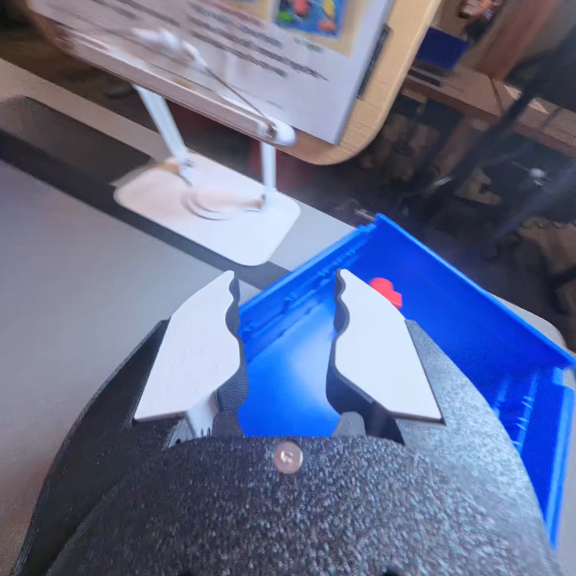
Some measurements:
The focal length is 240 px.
Q1. In the actual world, the spot at (x=345, y=63) is how far from the spot at (x=6, y=25) in mm?
A1. Just about 3651 mm.

Q2. In the actual world, the spot at (x=469, y=211) is how far from the spot at (x=436, y=114) in mm?
A2. Just about 1193 mm.

Q3. In the actual world, the spot at (x=217, y=391) is how far from the spot at (x=370, y=107) in mm?
A3. Just about 220 mm.

Q4. Tell me how far into the scene the spot at (x=217, y=391) sits, measured from the camera. (Unit: mm)
A4. 66 mm from the camera.

Q5. Give the depth of the spot at (x=6, y=25) relative to the camera. (Unit: mm)
A5. 2024 mm from the camera.

Q6. With the spot at (x=345, y=63) as zero, what's the depth of the spot at (x=476, y=328) in mm?
A6. 76 mm.

